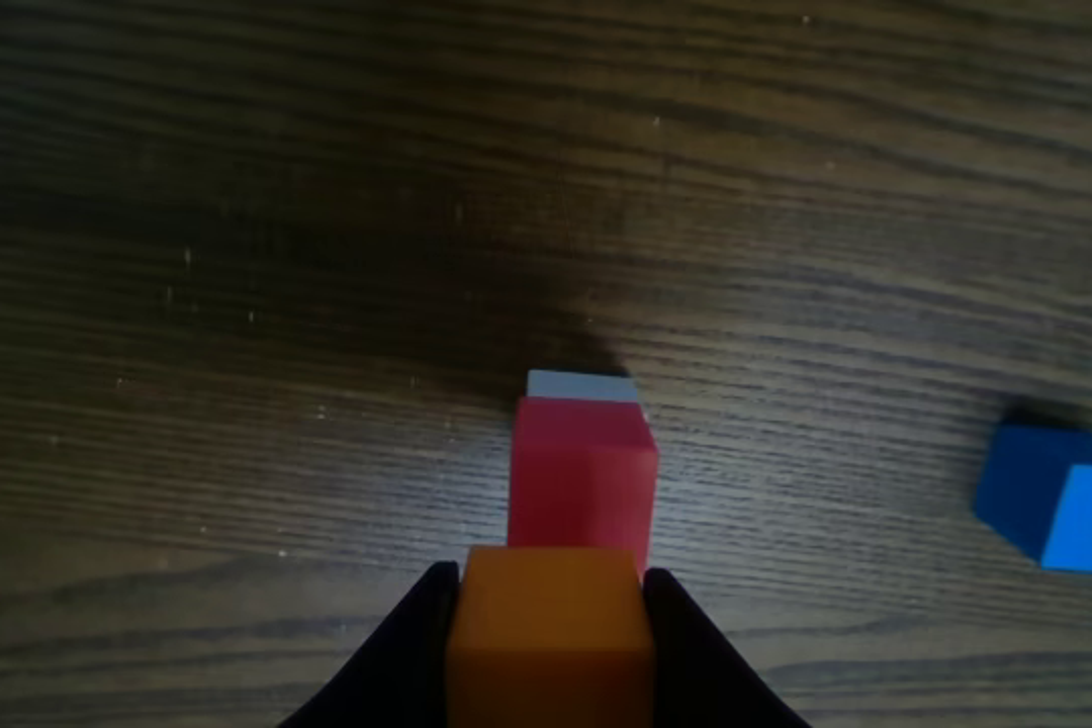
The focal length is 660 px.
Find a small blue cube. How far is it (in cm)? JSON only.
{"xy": [1078, 498], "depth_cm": 14.5}
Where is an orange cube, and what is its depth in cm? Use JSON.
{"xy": [549, 666], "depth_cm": 7.9}
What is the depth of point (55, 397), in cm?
16.6
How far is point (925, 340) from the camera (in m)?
0.162
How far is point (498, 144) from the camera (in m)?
0.150
